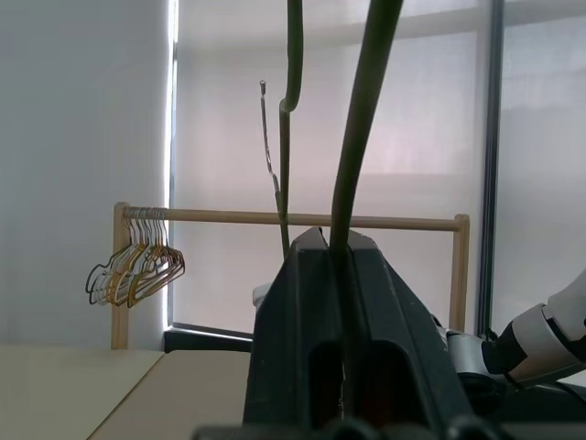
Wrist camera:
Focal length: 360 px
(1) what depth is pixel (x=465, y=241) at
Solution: 79.5 centimetres
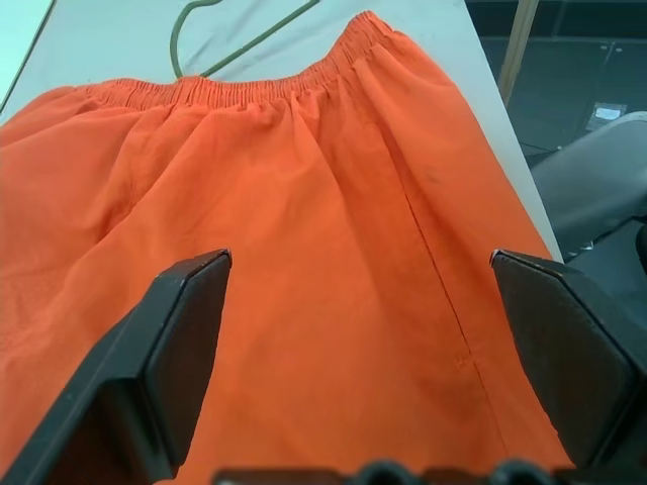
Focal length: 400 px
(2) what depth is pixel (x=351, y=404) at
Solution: 16.1 centimetres
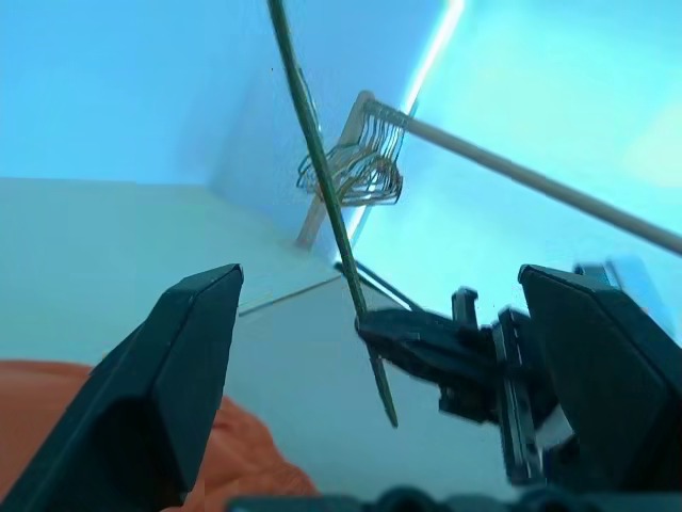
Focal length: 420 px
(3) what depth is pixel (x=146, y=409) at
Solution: 6.1 centimetres
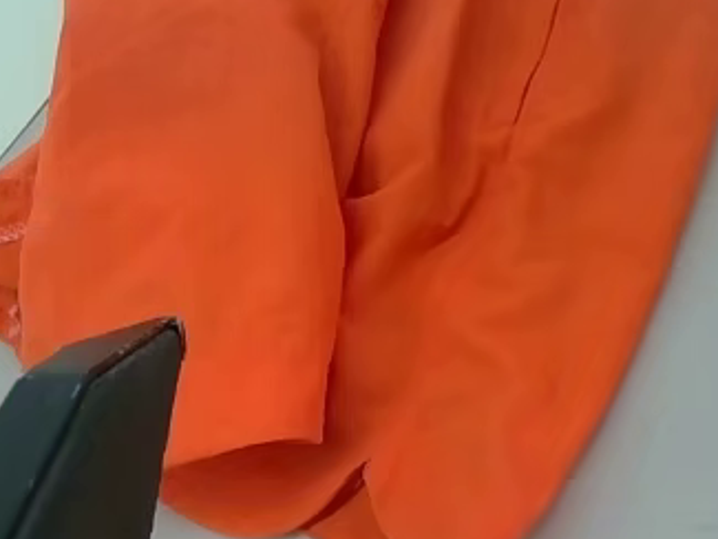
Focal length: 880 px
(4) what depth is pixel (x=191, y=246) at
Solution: 25.3 centimetres
